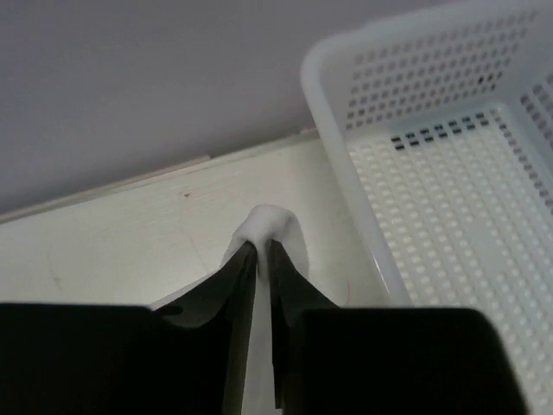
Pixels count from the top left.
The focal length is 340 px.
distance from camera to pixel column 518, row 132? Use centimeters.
about 33.7 centimeters
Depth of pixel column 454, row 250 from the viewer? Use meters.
about 0.302 meters
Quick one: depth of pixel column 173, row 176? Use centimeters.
about 32.6 centimeters
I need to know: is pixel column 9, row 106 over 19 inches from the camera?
no
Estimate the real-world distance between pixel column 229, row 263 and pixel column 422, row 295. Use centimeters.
about 22.9 centimeters
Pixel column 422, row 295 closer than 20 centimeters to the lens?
no
